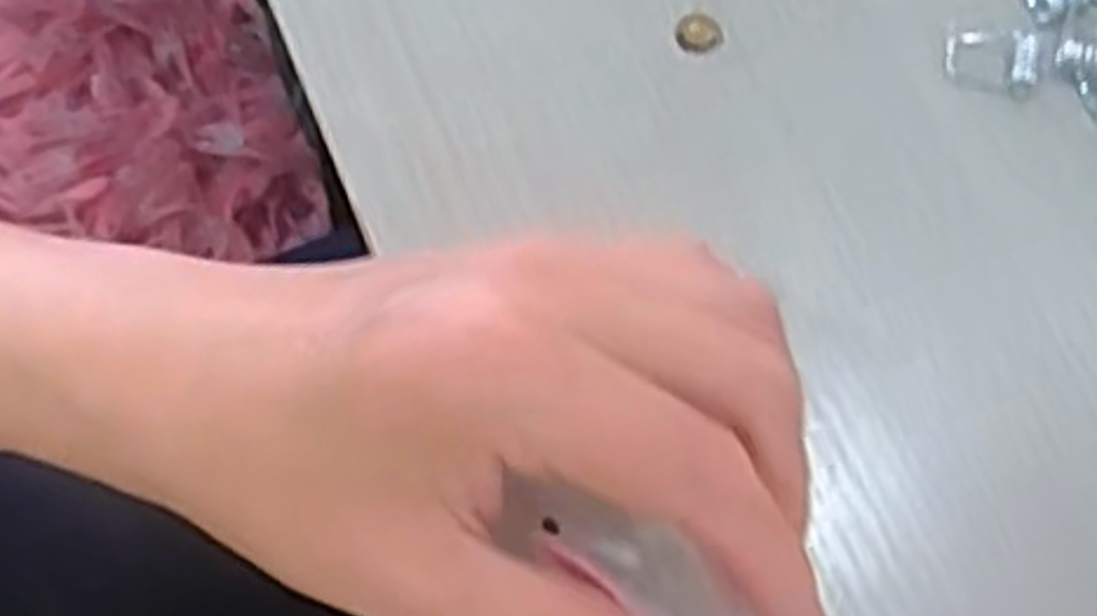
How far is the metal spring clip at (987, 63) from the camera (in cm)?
32.6
